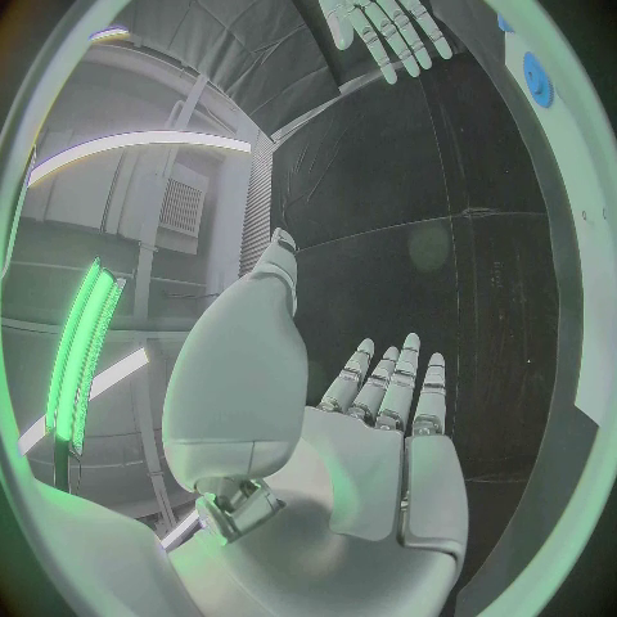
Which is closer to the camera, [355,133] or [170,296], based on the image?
[355,133]

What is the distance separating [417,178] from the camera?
52.9cm

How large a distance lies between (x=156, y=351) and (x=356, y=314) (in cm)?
156.7

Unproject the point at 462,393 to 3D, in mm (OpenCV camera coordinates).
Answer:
(490, 213, 418)

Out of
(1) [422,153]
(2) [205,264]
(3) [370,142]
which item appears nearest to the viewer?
(1) [422,153]

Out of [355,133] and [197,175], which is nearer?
[355,133]

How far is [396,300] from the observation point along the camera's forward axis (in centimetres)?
60.0

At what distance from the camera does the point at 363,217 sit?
0.696m

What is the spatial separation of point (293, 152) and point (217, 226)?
1.203 meters

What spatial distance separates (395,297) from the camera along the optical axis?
604 mm

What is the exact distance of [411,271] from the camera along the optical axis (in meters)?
0.563

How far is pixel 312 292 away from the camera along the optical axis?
0.875 m

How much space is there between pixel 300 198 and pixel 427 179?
69.9cm

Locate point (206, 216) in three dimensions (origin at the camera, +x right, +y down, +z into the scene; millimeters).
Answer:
(-1282, -935, 1778)

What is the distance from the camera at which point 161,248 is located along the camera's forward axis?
1415mm

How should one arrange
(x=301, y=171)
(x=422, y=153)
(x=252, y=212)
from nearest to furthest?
(x=422, y=153), (x=301, y=171), (x=252, y=212)

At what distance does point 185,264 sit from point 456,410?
7.870ft

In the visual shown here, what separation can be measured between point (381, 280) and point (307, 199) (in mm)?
580

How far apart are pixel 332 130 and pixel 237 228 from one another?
1152 mm

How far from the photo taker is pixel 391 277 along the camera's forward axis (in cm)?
61.6

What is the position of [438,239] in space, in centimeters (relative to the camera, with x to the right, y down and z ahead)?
(44.6, -20.4, 49.4)

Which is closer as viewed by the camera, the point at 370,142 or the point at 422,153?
the point at 422,153

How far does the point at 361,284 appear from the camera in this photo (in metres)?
0.699
